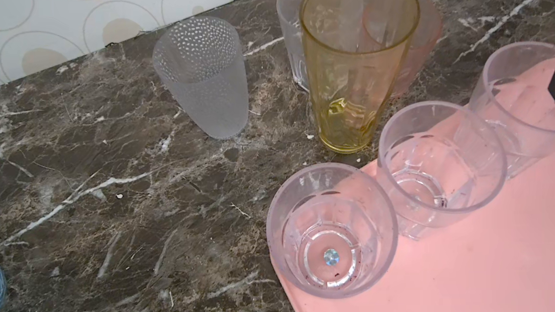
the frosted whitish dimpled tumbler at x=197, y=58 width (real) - 3 inches.
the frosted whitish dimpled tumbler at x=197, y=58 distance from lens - 12 inches.
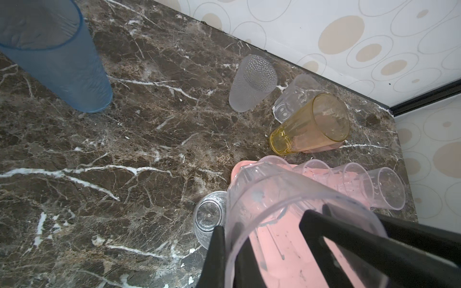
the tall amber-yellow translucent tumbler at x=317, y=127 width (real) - 3 inches.
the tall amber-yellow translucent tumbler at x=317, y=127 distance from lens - 10 inches.
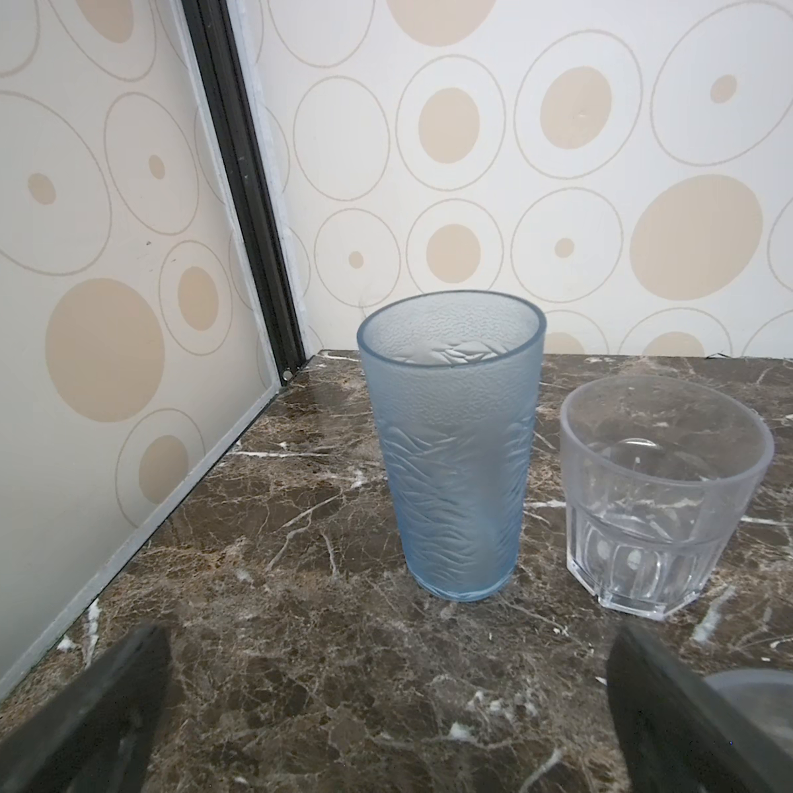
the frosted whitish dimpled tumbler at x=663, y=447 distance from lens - 10 inches.
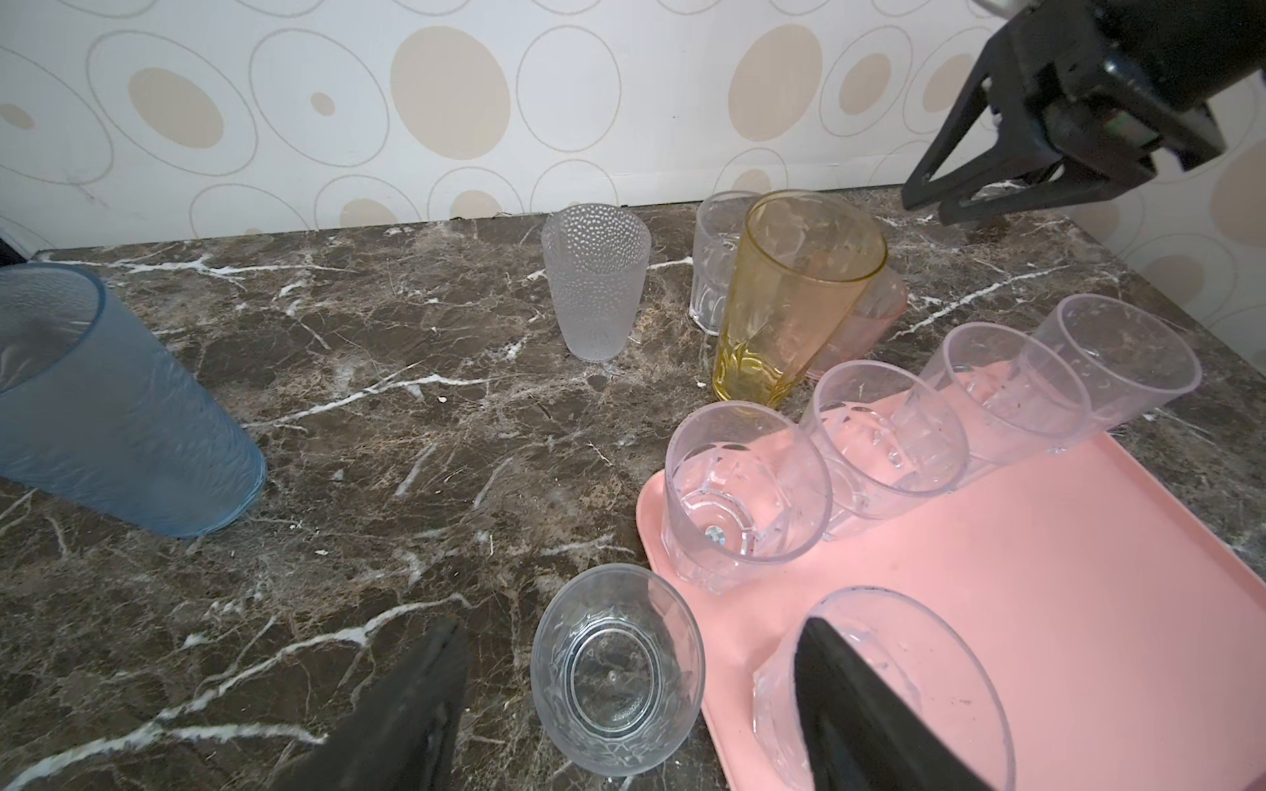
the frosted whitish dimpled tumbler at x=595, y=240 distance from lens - 13 inches.
